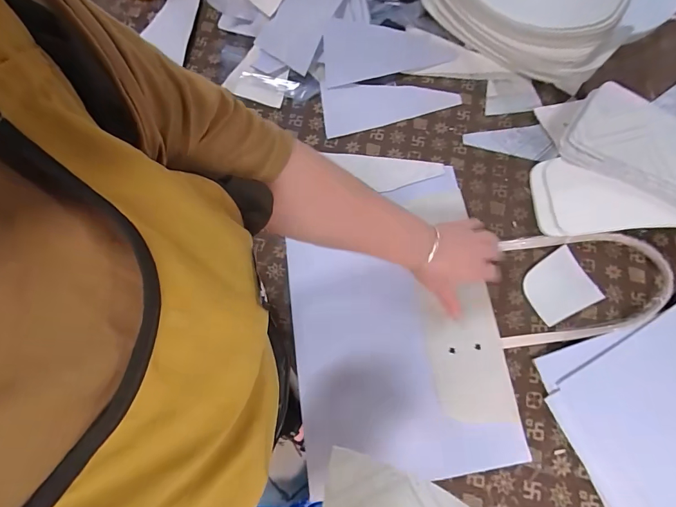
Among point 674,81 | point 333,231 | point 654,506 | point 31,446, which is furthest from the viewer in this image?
point 674,81

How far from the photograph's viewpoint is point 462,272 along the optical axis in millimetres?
479

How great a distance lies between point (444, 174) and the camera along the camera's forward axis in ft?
1.879

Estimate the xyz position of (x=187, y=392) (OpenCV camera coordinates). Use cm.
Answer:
(-7.7, 7.1, 18.9)

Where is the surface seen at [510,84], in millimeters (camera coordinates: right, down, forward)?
(289, -282, 619)

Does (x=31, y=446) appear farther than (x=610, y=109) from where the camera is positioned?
No

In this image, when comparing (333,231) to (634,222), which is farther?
(634,222)

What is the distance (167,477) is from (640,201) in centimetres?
60.1

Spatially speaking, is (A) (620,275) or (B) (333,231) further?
(A) (620,275)

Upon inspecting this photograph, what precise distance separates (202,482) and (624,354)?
0.525 m

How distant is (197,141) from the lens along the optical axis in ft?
0.792

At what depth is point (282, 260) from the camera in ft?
1.735

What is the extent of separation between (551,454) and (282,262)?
1.369ft

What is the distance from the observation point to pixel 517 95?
2.010 ft

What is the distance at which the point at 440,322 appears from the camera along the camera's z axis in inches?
19.32

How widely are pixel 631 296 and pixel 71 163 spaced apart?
0.638 m

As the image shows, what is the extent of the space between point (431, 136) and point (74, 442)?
0.584 m

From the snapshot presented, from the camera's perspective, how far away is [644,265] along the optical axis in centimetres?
52.7

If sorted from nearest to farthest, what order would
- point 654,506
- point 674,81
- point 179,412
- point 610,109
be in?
point 179,412
point 654,506
point 610,109
point 674,81

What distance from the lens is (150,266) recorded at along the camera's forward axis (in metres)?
0.171

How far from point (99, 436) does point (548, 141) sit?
2.184 ft

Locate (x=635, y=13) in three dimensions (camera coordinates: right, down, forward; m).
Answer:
(0.449, -0.364, 0.560)

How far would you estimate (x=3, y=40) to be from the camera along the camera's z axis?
0.462 feet
